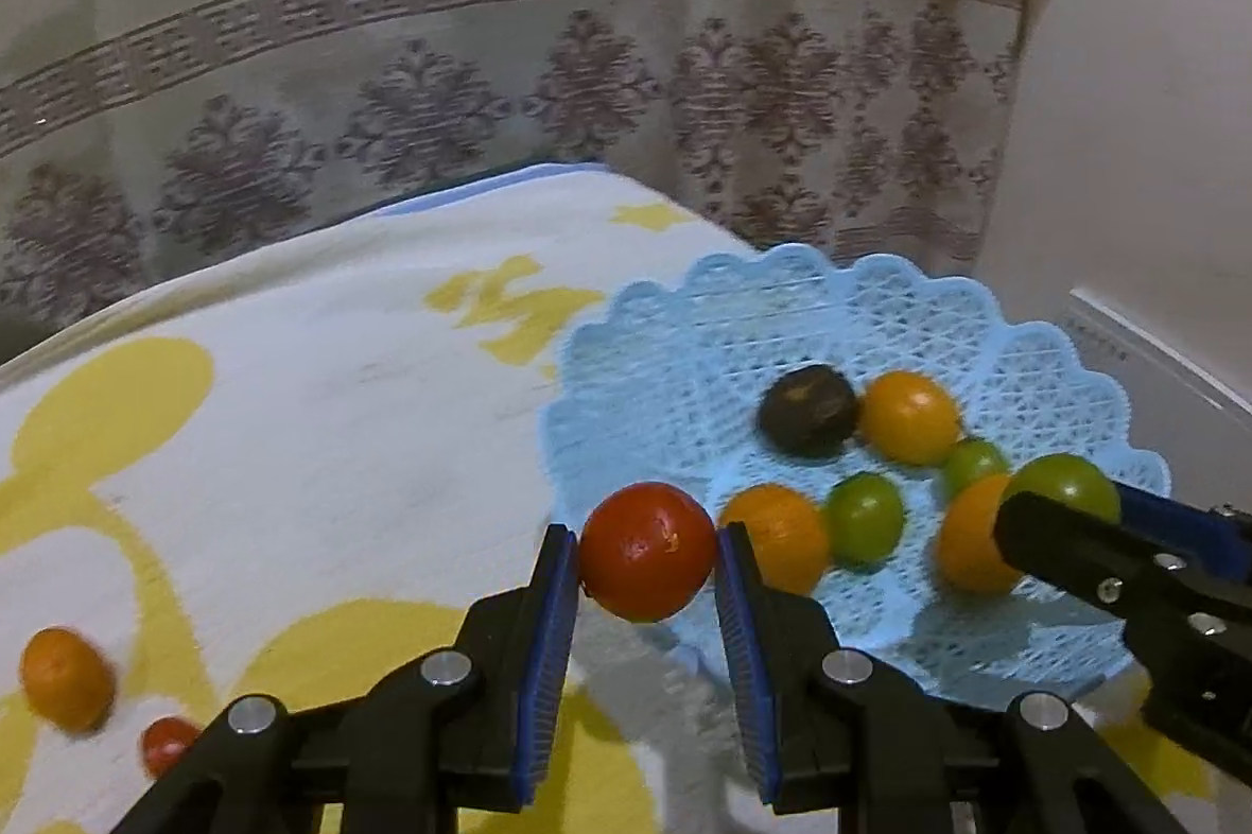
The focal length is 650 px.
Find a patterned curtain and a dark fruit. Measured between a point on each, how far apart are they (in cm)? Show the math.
Patterned curtain: pixel (442, 48), depth ≈ 44.9 cm
Dark fruit: pixel (807, 409), depth ≈ 24.7 cm
Offset in the image plane ≈ 35.0 cm
Depth offset = 44.9 − 24.7 = 20.2 cm
Straight-line distance = √(offset in the image plane² + depth offset²) = √(35.0² + 20.2²) = 40.4 cm
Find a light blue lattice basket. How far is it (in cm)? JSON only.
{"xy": [1067, 353], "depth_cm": 22.9}
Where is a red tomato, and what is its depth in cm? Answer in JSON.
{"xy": [648, 551], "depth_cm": 11.7}
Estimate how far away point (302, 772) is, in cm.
6.2
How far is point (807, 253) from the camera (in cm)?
28.0
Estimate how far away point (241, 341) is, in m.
0.33
